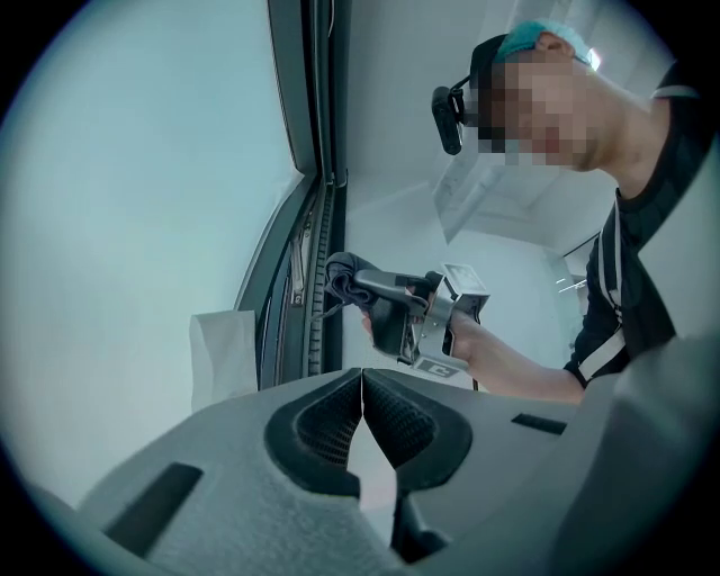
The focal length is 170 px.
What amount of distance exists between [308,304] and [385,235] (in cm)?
24.2

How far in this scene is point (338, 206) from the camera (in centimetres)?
38.7

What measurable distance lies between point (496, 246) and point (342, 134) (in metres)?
2.357

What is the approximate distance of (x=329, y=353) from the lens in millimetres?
270

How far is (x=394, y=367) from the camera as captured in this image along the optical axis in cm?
28.5

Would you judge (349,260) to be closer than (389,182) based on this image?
Yes

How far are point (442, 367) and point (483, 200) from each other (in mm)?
1012

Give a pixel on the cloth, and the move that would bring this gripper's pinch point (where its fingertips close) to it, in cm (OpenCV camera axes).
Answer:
(347, 278), offset (-2.6, -6.4, 12.5)

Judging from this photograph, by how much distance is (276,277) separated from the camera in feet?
0.892

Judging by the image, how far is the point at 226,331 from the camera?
19.0 cm

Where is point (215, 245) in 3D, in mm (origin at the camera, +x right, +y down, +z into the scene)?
(-198, -55, 188)

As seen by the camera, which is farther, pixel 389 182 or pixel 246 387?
pixel 389 182

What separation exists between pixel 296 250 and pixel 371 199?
260mm

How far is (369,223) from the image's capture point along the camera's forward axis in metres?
0.404

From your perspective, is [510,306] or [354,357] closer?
[354,357]

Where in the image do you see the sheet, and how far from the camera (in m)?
(223,348), 0.180 m

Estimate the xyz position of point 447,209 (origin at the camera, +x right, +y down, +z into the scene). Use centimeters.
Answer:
(51.5, -45.2, 89.0)

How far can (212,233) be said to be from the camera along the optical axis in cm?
17.8

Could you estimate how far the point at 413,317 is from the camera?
0.234m
